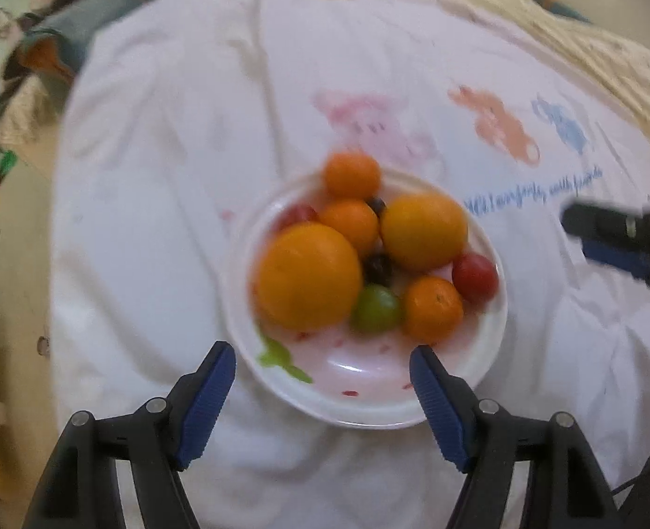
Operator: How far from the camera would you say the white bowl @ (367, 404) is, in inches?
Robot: I'd say 5.9 in.
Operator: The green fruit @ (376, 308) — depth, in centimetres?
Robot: Maybe 17.9 cm.
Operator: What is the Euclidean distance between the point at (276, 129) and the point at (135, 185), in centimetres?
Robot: They're about 14.1 cm apart.
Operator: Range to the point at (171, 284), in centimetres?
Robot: 18.0 cm, roughly.
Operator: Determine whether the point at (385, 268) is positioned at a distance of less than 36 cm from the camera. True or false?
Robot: True
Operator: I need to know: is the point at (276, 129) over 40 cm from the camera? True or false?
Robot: False
